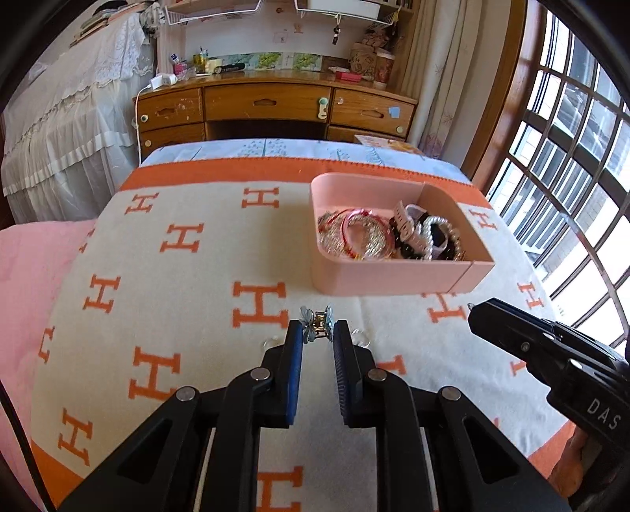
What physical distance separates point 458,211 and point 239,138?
3.158 ft

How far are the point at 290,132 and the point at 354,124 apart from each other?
25.9 centimetres

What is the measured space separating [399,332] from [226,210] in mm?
226

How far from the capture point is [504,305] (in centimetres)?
11.5

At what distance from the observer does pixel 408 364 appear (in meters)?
0.17

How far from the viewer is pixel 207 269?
211 mm

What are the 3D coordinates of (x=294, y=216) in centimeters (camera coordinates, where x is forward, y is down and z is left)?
(26.9, -5.7, 2.1)

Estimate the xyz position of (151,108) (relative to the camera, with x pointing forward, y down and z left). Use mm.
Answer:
(660, -653, 663)

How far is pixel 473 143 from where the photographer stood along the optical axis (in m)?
0.65

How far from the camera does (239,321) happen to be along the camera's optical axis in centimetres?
18.3

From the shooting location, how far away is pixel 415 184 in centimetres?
26.6

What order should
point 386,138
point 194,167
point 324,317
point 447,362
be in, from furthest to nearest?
point 386,138 → point 194,167 → point 447,362 → point 324,317

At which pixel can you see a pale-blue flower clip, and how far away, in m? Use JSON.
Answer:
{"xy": [317, 321], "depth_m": 0.122}

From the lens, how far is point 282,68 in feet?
3.29

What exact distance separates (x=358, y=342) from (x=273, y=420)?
126mm

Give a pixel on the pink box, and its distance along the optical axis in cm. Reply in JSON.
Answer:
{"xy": [398, 276], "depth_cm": 19.1}

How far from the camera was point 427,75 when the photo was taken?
624 mm

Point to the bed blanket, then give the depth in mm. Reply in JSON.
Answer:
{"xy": [189, 299], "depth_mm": 189}

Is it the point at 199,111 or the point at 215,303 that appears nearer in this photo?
the point at 215,303

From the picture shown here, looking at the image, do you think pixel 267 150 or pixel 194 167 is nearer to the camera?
pixel 194 167
